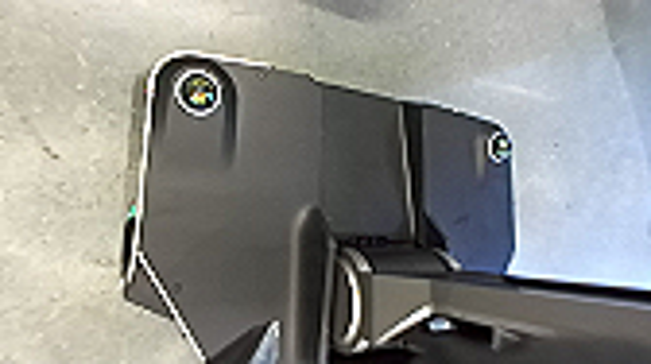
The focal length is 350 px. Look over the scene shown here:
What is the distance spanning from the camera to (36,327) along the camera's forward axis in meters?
0.617

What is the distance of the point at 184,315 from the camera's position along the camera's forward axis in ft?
1.337

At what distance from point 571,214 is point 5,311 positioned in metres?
1.639

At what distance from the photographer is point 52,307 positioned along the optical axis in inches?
24.61

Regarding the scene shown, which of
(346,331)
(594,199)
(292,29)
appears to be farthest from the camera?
(594,199)

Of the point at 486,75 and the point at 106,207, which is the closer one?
the point at 106,207

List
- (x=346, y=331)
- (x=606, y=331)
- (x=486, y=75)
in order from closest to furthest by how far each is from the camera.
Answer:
(x=606, y=331), (x=346, y=331), (x=486, y=75)

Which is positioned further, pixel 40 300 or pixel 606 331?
pixel 40 300

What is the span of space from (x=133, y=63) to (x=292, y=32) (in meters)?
0.333

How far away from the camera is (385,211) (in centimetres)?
59.0

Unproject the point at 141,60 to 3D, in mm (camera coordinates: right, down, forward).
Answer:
(-344, -229, 657)

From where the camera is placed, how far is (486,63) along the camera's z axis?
1.078 metres

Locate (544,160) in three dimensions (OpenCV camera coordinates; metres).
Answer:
(0.767, -0.075, 1.231)

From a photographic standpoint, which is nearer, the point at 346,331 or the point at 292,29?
the point at 346,331

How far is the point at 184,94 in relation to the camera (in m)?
0.418

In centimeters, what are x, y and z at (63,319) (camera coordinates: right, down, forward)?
(-47.1, 24.9, 63.3)

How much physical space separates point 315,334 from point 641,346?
326mm

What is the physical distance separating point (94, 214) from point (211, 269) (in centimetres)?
36.2

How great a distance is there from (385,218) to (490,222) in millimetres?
222

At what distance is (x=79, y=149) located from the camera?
632 mm

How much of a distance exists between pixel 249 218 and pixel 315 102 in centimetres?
19.0

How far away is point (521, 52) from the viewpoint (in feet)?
3.750

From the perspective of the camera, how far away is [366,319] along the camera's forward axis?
0.404 m
